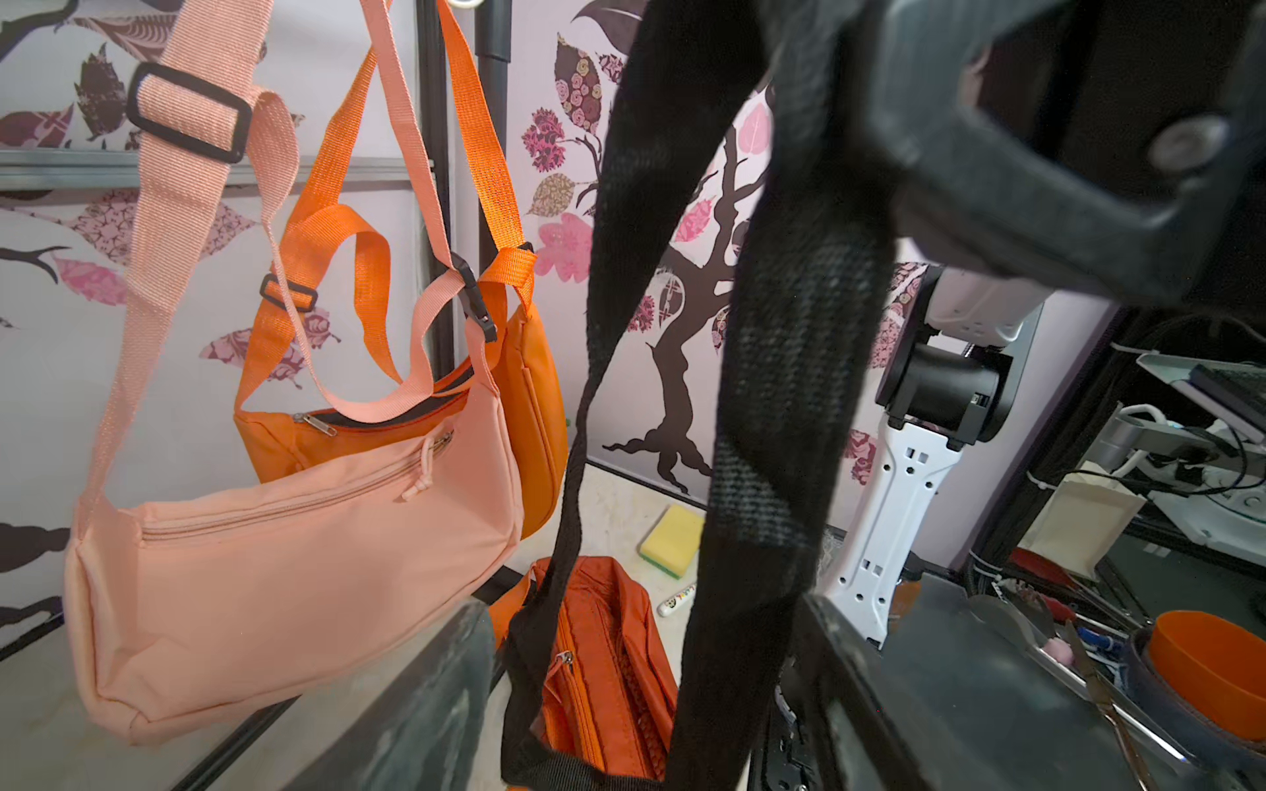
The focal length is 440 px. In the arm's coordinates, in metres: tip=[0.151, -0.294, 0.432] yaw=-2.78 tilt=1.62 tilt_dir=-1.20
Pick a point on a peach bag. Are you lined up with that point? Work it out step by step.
Peach bag: at (235, 594)
Going straight down, the gripper lands: below the image
Offset right in the image: about -0.229 m
Offset up in the image: about 0.133 m
Image right, in the arm's axes = (cos(yaw), sin(yaw)) = (cos(-2.78), sin(-2.78)) = (-0.935, -0.354)
Image up, in the arm's axes = (-sin(yaw), cos(yaw)) = (0.354, -0.935)
Move = offset right * image right + offset up * image up = -0.229 * (-0.935, -0.354) + 0.133 * (0.354, -0.935) = (0.261, -0.043) m
Target = tip + move = (0.151, -0.294) + (0.261, -0.043) = (0.412, -0.337) m
Distance to move = sqrt(0.261^2 + (-0.043)^2) = 0.265 m
Lined up (within 0.02 m)? 0.265 >= 0.02, so no
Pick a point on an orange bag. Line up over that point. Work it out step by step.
Orange bag: at (301, 440)
Going straight down, the gripper lands: below the image
Offset right in the image: about -0.255 m
Offset up in the image: about 0.241 m
Image right, in the arm's axes = (cos(yaw), sin(yaw)) = (cos(-2.78), sin(-2.78)) = (-0.935, -0.354)
Image up, in the arm's axes = (-sin(yaw), cos(yaw)) = (0.354, -0.935)
Move = offset right * image right + offset up * image up = -0.255 * (-0.935, -0.354) + 0.241 * (0.354, -0.935) = (0.324, -0.135) m
Target = tip + move = (0.151, -0.294) + (0.324, -0.135) = (0.475, -0.429) m
Distance to move = sqrt(0.324^2 + (-0.135)^2) = 0.351 m
Lined up before the move (within 0.02 m)? 0.351 >= 0.02, so no
